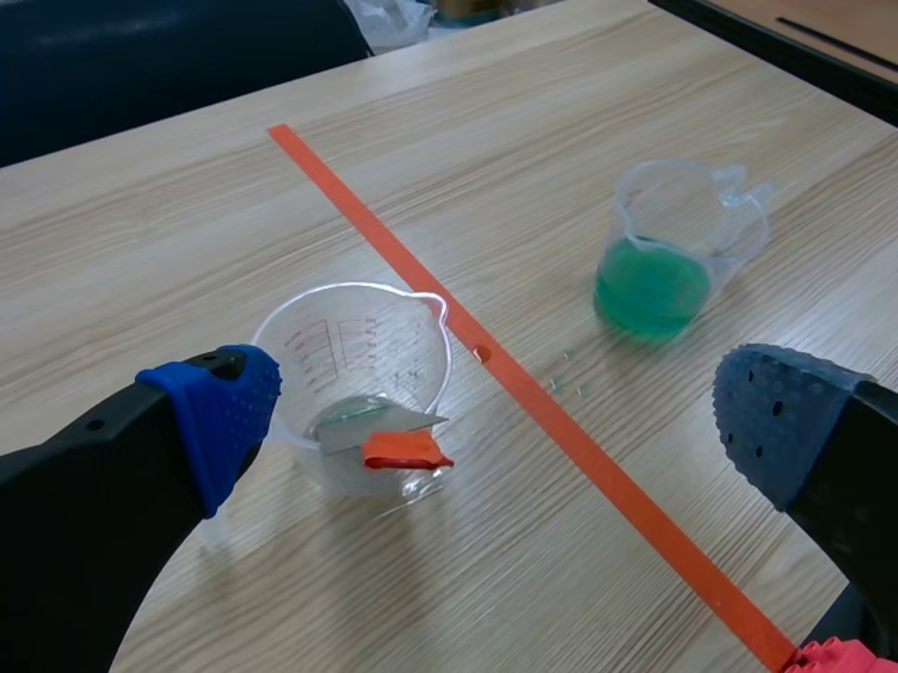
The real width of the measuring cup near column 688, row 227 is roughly 8.2 centimeters.
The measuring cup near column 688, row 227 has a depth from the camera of 38.2 centimeters.
